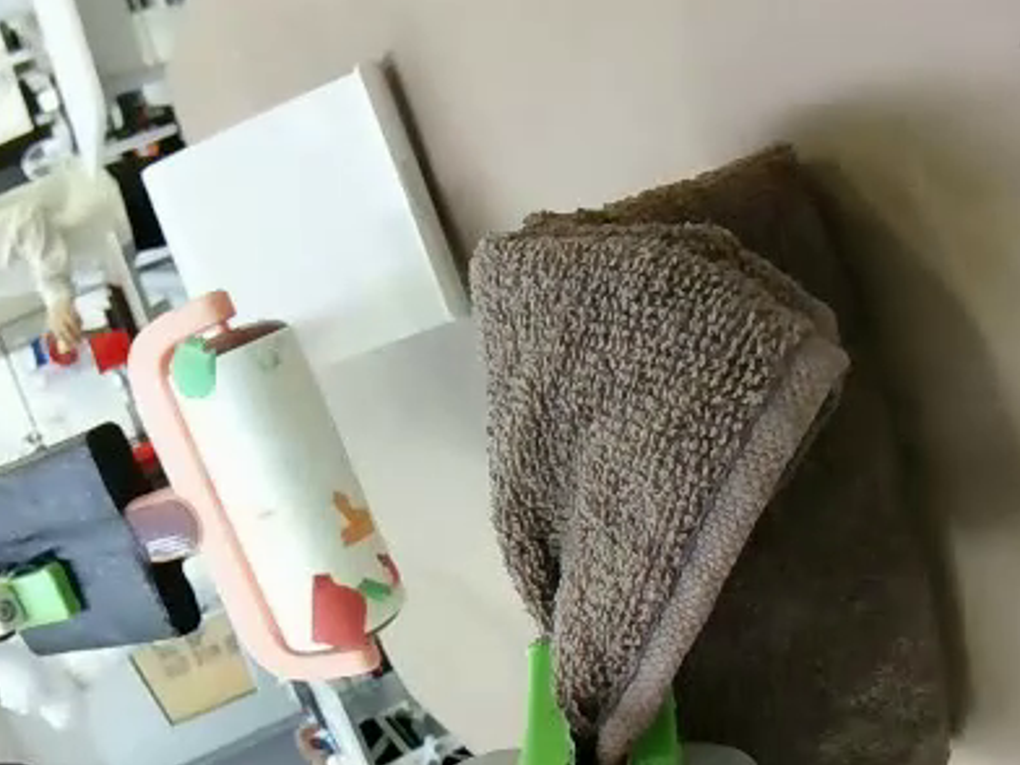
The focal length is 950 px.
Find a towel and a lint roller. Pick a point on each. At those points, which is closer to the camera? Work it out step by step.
Towel: at (664, 519), depth: about 11.5 cm
Lint roller: at (235, 415), depth: about 27.1 cm
Depths: 11.5 < 27.1
Closer: towel
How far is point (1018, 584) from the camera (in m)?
0.162
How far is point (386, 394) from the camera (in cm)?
51.7
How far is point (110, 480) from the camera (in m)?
0.302
